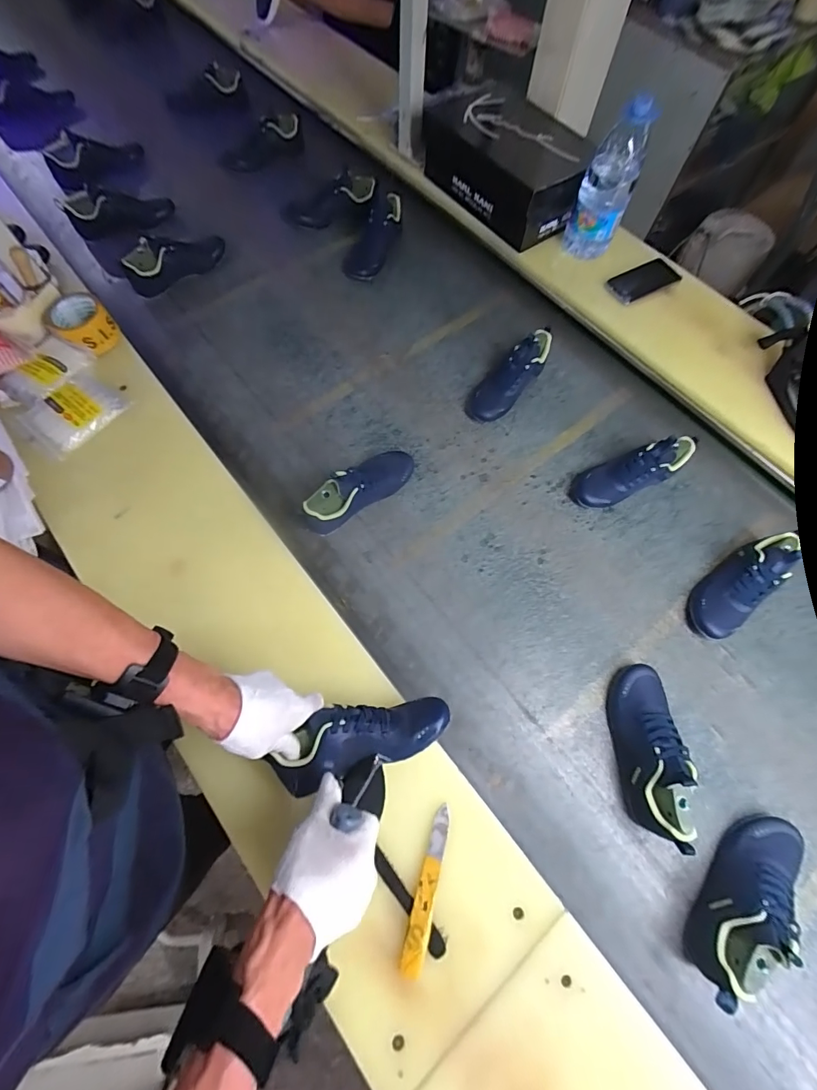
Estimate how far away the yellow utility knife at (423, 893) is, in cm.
50.7
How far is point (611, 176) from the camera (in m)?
0.842
